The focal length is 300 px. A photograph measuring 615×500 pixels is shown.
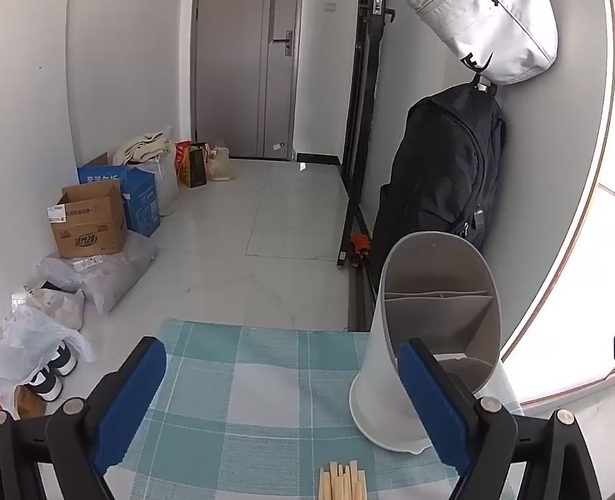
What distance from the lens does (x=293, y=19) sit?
72.07 inches

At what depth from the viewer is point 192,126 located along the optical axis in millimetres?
2249

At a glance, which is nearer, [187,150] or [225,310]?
[225,310]

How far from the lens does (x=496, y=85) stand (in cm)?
40.4

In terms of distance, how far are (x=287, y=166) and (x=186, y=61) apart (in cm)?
120.4

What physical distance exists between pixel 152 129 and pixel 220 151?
495 mm

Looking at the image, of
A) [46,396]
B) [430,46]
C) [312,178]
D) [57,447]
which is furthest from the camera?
[312,178]

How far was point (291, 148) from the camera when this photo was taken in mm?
2435

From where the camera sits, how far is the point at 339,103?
2.21 m

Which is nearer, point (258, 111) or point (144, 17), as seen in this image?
point (144, 17)

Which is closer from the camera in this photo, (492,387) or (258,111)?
(492,387)

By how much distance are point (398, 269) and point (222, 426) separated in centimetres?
21.4

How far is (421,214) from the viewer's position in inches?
18.65

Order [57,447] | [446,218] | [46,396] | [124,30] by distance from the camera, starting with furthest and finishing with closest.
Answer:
[124,30]
[46,396]
[446,218]
[57,447]

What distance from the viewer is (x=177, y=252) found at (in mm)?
1195

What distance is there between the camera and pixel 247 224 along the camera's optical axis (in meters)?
1.46

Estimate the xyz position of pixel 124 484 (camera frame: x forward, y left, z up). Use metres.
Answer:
(0.166, 0.152, -0.202)

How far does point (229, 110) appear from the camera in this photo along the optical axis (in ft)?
7.32

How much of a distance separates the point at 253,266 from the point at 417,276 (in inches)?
38.49

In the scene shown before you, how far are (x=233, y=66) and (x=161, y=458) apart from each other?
2.49 metres

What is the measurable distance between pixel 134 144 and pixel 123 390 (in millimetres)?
1428

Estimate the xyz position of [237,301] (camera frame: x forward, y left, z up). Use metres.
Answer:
(1.003, 0.237, -0.176)

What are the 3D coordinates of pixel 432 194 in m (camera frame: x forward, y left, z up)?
(0.451, -0.200, 0.089)
